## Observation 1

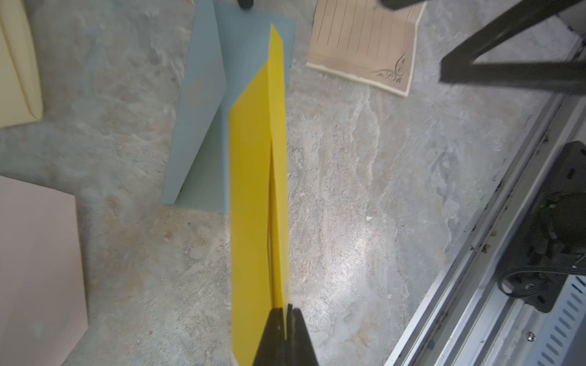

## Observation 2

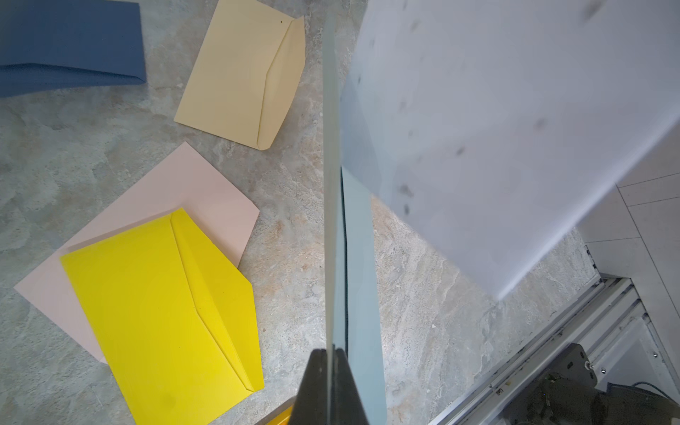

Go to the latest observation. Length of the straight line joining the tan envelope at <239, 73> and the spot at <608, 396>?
Close to 67.0 cm.
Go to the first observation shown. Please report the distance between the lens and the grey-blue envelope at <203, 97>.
It's roughly 23.3 cm from the lens.
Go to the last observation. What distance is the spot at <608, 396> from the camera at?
Depth: 33.3 cm.
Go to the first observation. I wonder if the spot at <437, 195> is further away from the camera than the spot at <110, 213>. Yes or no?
Yes.
